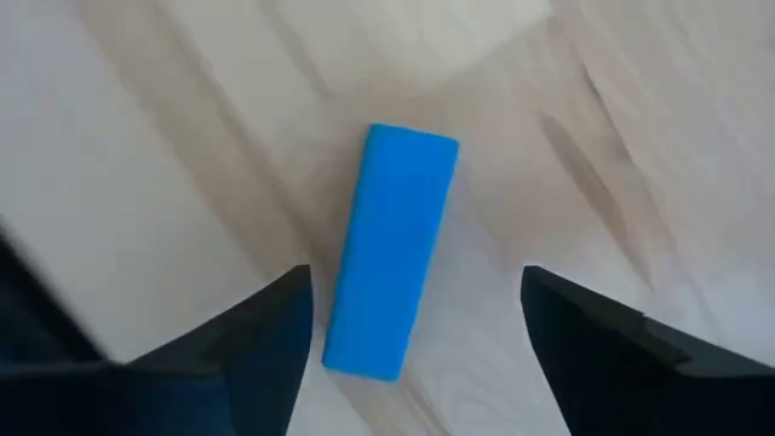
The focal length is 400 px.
Depth reading at the blue block at [394, 247]?
(A) 6.7 in
(B) 2.5 in
(C) 11.1 in
(D) 4.1 in
Answer: D
How wide must the gripper open to fit around the blue block at [394, 247]?
(A) 0.5 in
(B) 0.3 in
(C) 0.9 in
Answer: C
What is the true length of the blue block at [394, 247], not its size in pixels?
(A) 2.7 in
(B) 3.8 in
Answer: A
